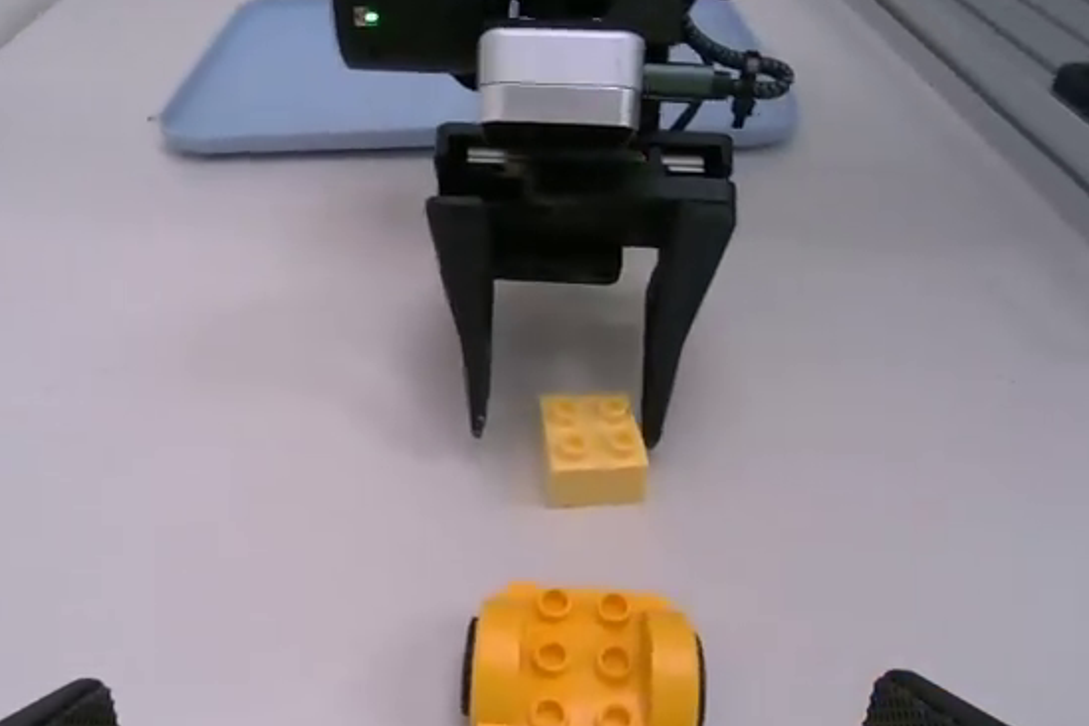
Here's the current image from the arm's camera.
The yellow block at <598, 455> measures 3.3 centimeters across.
